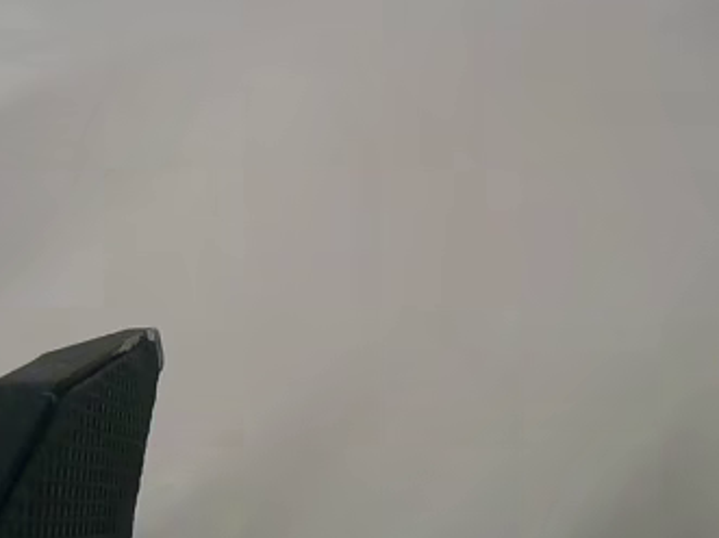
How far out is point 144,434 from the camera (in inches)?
3.93

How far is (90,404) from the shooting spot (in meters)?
0.082

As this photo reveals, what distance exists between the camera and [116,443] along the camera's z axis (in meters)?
0.089

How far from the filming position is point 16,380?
0.260 feet
